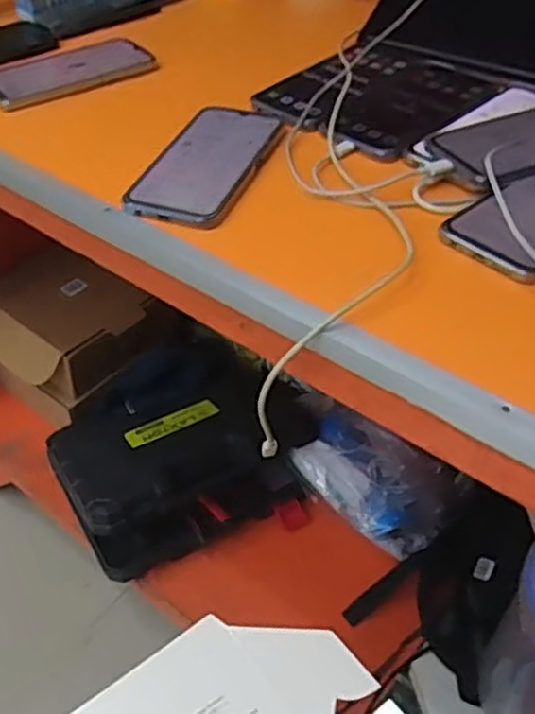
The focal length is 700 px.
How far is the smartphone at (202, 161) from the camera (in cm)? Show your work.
Edges: (125, 208), (281, 121)
True span across the line of sight ~ 14.7 cm
Span in the image = sqrt((281 - 125)**2 + (208 - 121)**2) = 179 px
Distance from the camera = focal length * true span / span in the image = 700 * 14.7 / 179 = 57.5 cm
